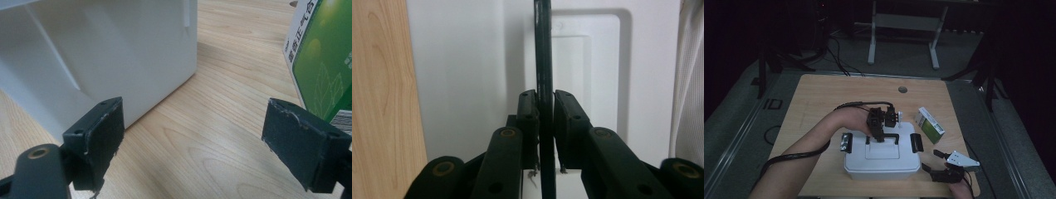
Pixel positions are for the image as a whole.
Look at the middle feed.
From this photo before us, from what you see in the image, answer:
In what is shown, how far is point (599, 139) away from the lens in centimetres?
6.9

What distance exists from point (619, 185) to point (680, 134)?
32.4 cm

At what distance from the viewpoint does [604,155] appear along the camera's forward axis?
0.061 metres

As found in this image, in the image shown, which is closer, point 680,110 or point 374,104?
point 374,104

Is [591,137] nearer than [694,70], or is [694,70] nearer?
[591,137]

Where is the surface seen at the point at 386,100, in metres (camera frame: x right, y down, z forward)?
(-0.203, 0.000, 0.257)

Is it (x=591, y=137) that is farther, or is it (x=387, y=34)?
(x=387, y=34)

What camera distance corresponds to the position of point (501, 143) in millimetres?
68

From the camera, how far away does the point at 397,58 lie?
249 mm

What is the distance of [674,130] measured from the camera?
0.289m

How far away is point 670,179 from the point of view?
0.056 metres

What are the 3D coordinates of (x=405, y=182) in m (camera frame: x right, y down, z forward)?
(-0.189, 0.129, 0.276)

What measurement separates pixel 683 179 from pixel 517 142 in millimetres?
53

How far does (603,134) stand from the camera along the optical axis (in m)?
0.072

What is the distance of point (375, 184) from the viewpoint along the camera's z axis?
0.275 metres

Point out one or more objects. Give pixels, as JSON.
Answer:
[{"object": "black handle", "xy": [541, 50]}]

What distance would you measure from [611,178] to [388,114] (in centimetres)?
30.8
